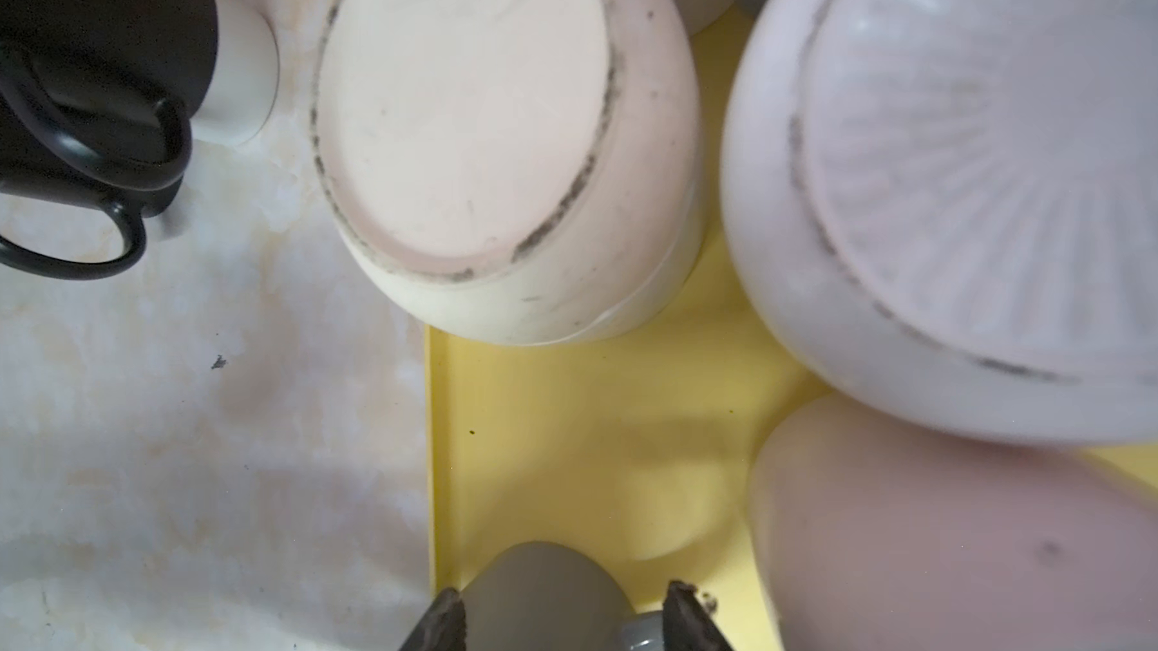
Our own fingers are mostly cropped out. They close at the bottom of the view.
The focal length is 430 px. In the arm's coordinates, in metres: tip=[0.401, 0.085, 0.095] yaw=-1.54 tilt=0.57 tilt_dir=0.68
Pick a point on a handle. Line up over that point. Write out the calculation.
Handle: at (126, 172)
Spot straight below the gripper: (632, 493)
Error right in the image ≈ -0.181 m
Error up in the image ≈ 0.118 m
Image right, in the arm's axes = (cos(yaw), sin(yaw)) = (cos(-1.54), sin(-1.54)) = (0.031, -1.000)
Image up, in the arm's axes = (-sin(yaw), cos(yaw)) = (1.000, 0.031)
Move = error right * image right + error up * image up = -0.181 * (0.031, -1.000) + 0.118 * (1.000, 0.031) = (0.112, 0.185) m
Goal = tip + move = (0.401, 0.085) + (0.112, 0.185) = (0.513, 0.270) m
Distance to move = sqrt(0.112^2 + 0.185^2) = 0.216 m
Lined up before moving (within 0.02 m)? 0.216 >= 0.02, so no
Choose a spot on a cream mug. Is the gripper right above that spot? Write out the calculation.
Cream mug: at (504, 121)
Spot straight below the gripper: (632, 493)
Error right in the image ≈ -0.002 m
Error up in the image ≈ 0.091 m
Image right, in the arm's axes = (cos(yaw), sin(yaw)) = (cos(-1.54), sin(-1.54)) = (0.031, -1.000)
Image up, in the arm's axes = (-sin(yaw), cos(yaw)) = (1.000, 0.031)
Move = error right * image right + error up * image up = -0.002 * (0.031, -1.000) + 0.091 * (1.000, 0.031) = (0.091, 0.005) m
Goal = tip + move = (0.401, 0.085) + (0.091, 0.005) = (0.492, 0.090) m
Distance to move = sqrt(0.091^2 + 0.005^2) = 0.091 m
Lined up (within 0.02 m)? 0.091 >= 0.02, so no
